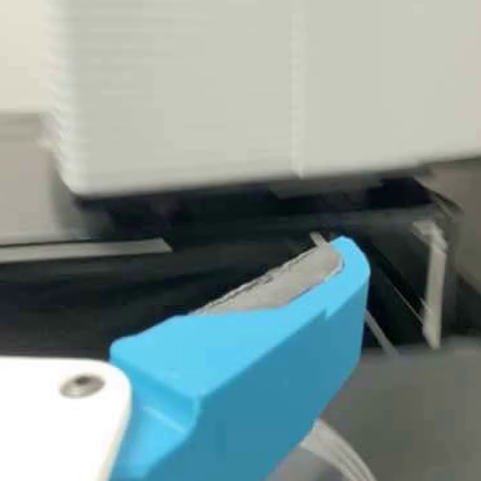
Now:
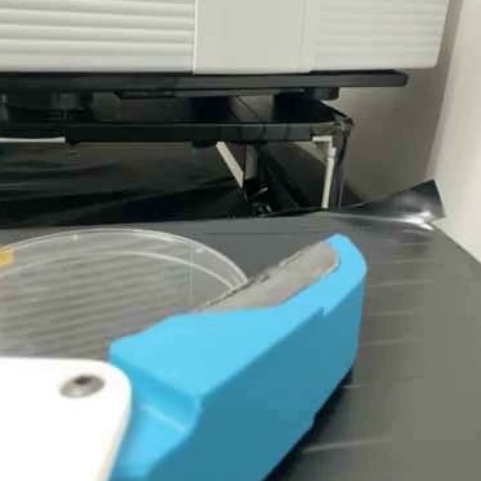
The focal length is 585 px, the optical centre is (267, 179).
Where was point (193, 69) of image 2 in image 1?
[296, 173]
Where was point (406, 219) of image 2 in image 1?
out of view
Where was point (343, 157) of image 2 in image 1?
[454, 250]
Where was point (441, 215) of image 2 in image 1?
out of view
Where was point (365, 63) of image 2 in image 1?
[473, 150]
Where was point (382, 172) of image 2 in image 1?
out of view
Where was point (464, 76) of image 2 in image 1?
out of view
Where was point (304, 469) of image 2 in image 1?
out of view
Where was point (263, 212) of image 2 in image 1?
hidden
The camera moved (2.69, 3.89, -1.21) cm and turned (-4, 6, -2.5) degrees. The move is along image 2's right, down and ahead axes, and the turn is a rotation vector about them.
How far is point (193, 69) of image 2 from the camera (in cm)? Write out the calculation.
In image 1: (296, 173)
Lens distortion: small
Corrected for the turn = (296, 173) rotated by (4, -6, 2.5) degrees = (236, 132)
Disparity in y = 132 - 69 = 63 px
Pixels from centre = 132 - 179 = -47 px
Depth = (focal length * move down - pixels from centre * move ahead) / disparity = (585 * 3.89 - (-47) * (-1.21)) / 63 = (2275.65 - 56.87) / 63 = 2218.78 / 63 = 35.2 cm
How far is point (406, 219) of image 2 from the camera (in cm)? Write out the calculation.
In image 1: out of view, so can't triangulate
Estimated depth ≈ 25.2 cm
